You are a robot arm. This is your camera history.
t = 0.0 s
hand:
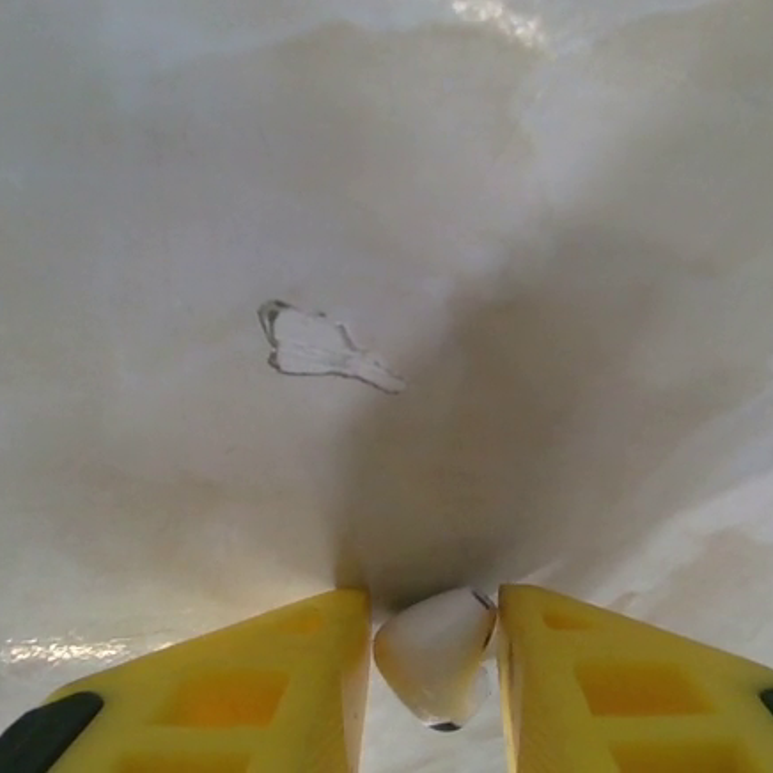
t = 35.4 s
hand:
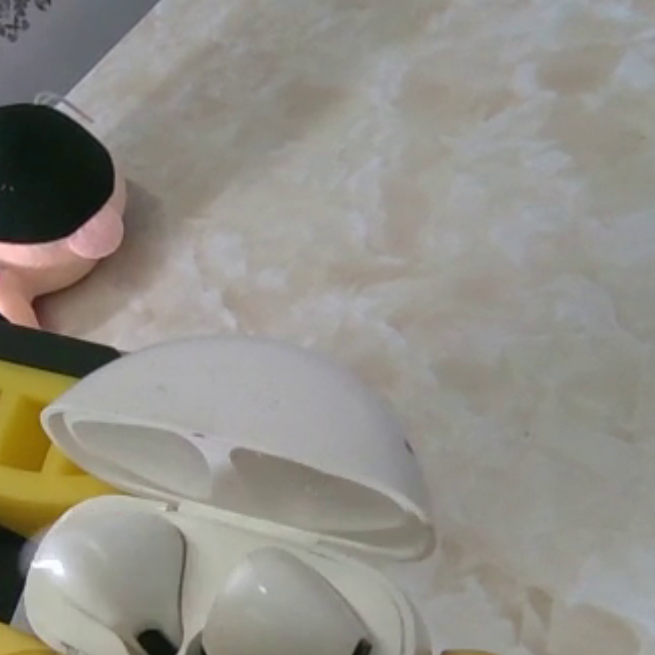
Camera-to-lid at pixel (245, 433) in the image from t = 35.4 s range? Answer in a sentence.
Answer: The lid at pixel (245, 433) in the image from t = 35.4 s sits about 8 centimeters away.
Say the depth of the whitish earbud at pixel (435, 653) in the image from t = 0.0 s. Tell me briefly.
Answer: I'd say 9 centimeters.
